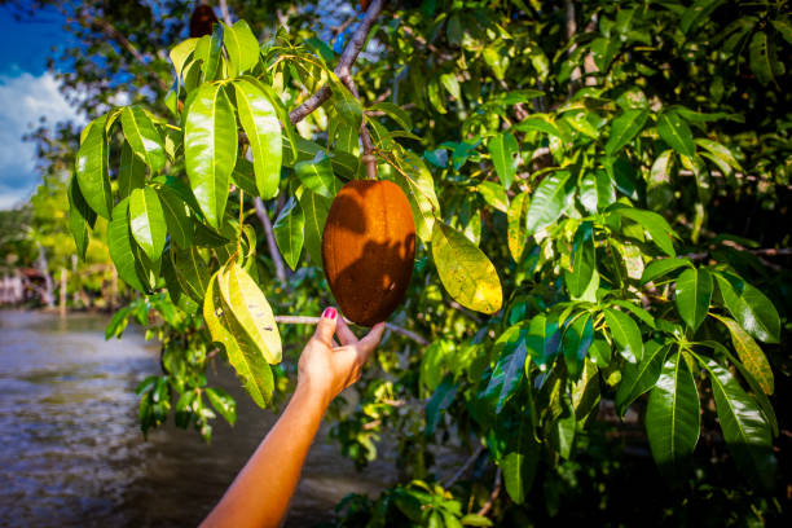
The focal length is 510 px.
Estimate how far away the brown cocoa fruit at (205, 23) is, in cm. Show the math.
Edges: (202, 4), (202, 37)
True span ≈ 15.4 cm
Apparent span = 37 - 4 = 33 px
Depth = focal length × true span / apparent span = 510 × 15.4 / 33 = 238.0 cm
